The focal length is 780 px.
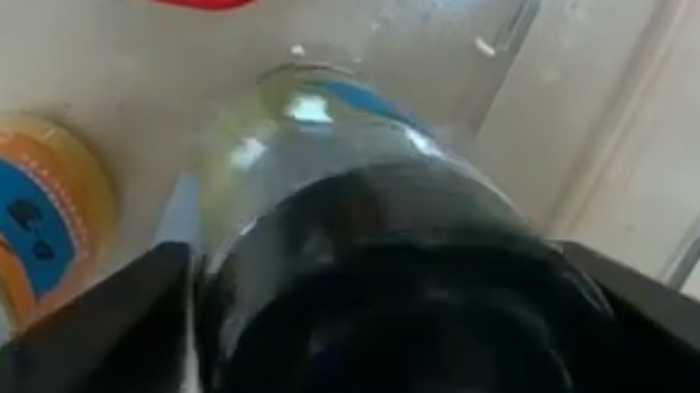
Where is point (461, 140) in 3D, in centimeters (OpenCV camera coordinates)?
(2.7, -1.4, 19.1)

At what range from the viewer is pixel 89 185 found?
0.563 feet

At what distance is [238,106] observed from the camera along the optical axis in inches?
6.84

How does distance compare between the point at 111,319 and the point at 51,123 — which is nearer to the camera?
the point at 111,319

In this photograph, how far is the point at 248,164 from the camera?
0.115m

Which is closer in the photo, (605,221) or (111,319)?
(111,319)

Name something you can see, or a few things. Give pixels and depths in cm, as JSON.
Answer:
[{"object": "dark jar", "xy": [384, 334], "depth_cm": 7.6}]

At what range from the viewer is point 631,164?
0.196 metres

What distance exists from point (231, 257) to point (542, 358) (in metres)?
0.035

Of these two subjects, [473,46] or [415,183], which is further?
[473,46]

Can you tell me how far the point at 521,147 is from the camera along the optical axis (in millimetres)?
193

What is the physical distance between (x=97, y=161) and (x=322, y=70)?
0.195ft

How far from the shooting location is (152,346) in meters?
0.086

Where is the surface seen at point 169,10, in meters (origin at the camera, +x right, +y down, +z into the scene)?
(-0.042, -0.043, 0.176)

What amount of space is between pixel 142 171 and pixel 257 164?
0.086 meters

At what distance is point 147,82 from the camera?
181 mm

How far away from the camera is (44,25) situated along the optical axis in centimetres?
17.5

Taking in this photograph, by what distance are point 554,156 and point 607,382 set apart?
0.368 feet
